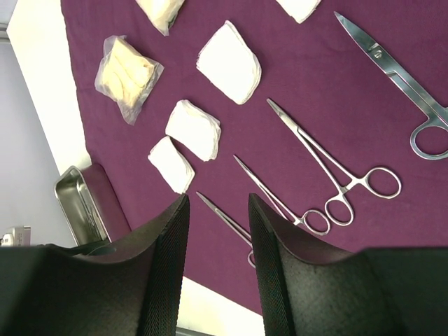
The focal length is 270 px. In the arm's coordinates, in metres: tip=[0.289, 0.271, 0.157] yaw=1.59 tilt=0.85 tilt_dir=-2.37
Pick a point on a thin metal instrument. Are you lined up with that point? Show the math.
Thin metal instrument: pixel (436, 113)
Going straight down, the gripper lands at: (311, 156)
Error right in the picture ≈ 0.087 m
Error up in the picture ≈ 0.043 m
Picture right, in the arm's axes = (cos(yaw), sin(yaw)) = (cos(1.59), sin(1.59)) = (-0.019, 1.000)
Picture up, in the arm's axes = (-sin(yaw), cos(yaw)) = (-1.000, -0.019)
Move = error right · picture right + error up · picture up = 0.087 · (-0.019, 1.000) + 0.043 · (-1.000, -0.019) = (-0.045, 0.086) m
New position = tip + move = (0.289, 0.271) + (-0.045, 0.086) = (0.244, 0.357) m
Length of the move = √((-0.045)² + 0.086²) = 0.097 m
Lined up (within 0.02 m)? 0.097 ≥ 0.02, so no
